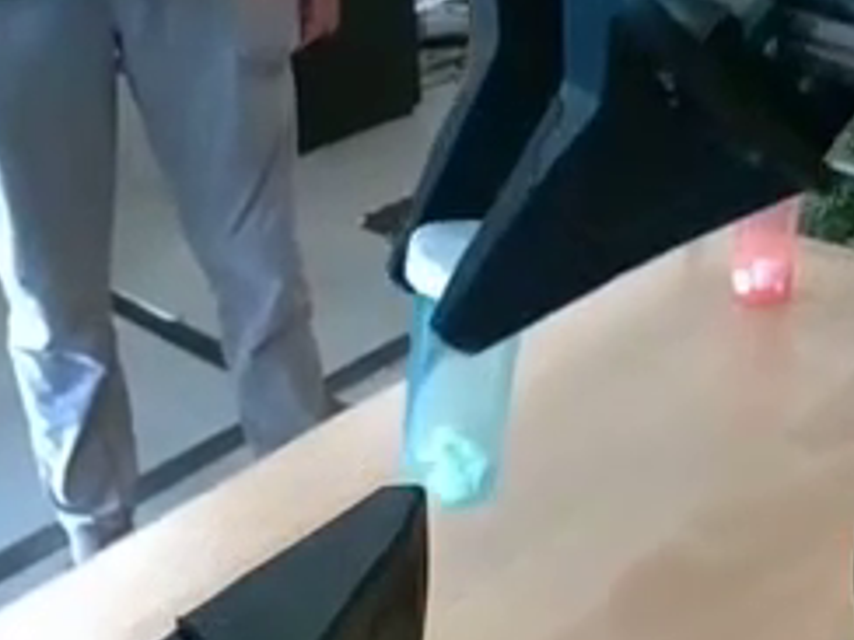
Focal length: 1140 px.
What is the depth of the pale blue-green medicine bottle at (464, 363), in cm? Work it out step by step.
True size ≈ 2.1 cm
Edge pixels: (412, 362), (513, 364)
Apparent size = sqrt((513 - 412)^2 + (364 - 362)^2) = 101 px
Distance from the camera = focal length * true size / apparent size = 1140 * 2.1 / 101 = 23.7 cm
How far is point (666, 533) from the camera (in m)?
0.30
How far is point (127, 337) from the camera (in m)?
2.42
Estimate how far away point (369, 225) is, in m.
2.94
